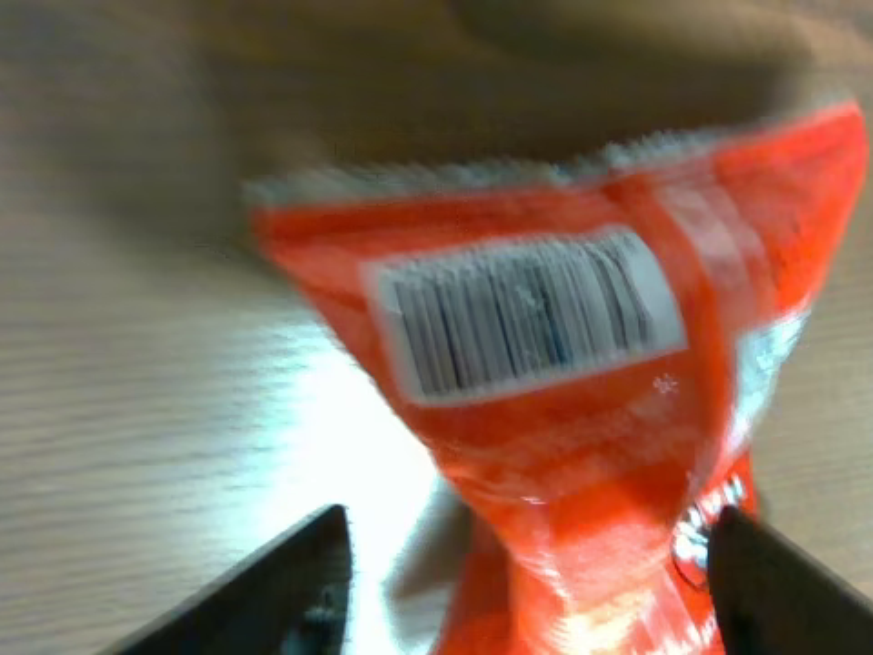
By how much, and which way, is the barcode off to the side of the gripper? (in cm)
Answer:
right 0.1
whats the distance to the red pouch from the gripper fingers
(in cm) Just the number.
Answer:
3.8
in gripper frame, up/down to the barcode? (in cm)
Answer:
up 3.3
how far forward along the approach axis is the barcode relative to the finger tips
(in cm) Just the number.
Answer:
1.4
